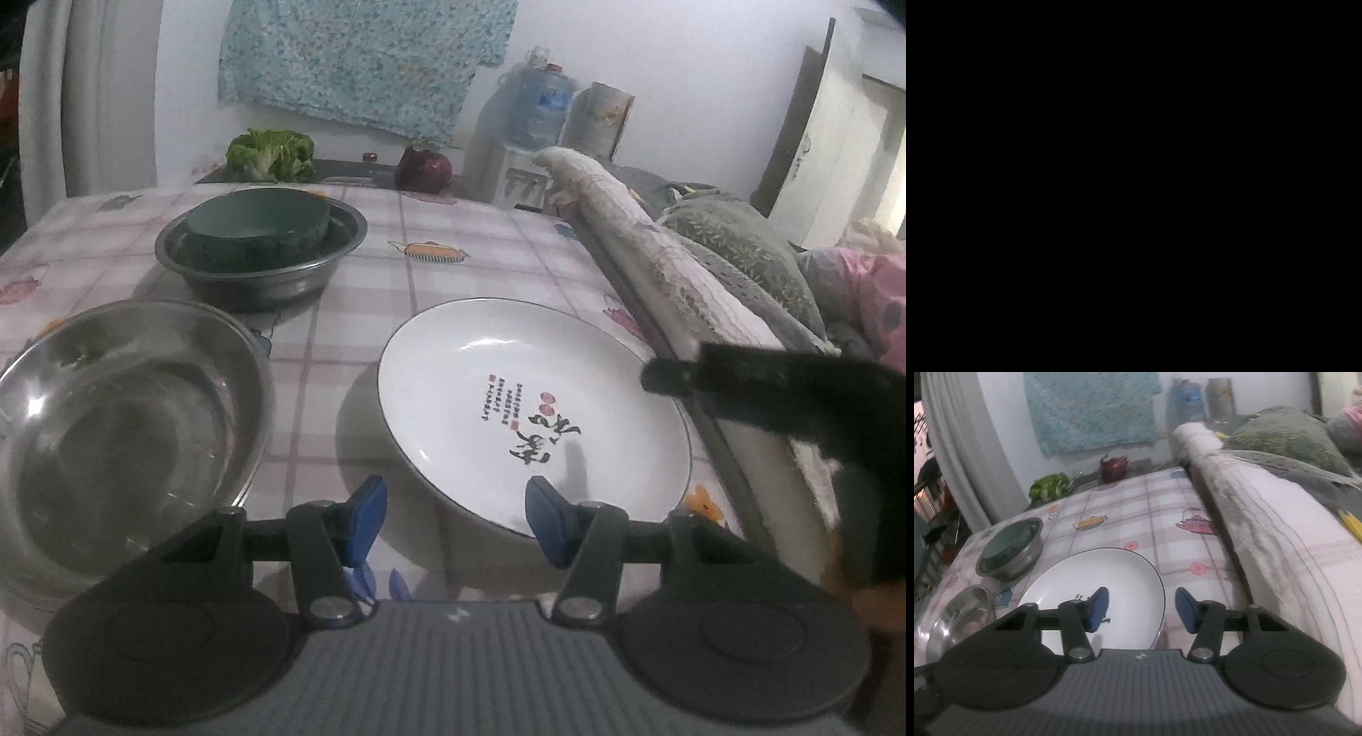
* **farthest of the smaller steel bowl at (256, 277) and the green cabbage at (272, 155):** green cabbage
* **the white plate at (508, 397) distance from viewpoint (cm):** 25.5
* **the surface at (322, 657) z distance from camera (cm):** 4.7
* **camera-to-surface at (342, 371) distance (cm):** 25.6
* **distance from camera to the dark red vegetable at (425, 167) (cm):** 62.5
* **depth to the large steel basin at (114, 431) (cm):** 17.7
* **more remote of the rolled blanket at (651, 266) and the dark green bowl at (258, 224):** rolled blanket
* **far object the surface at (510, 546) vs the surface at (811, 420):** surface at (510, 546)
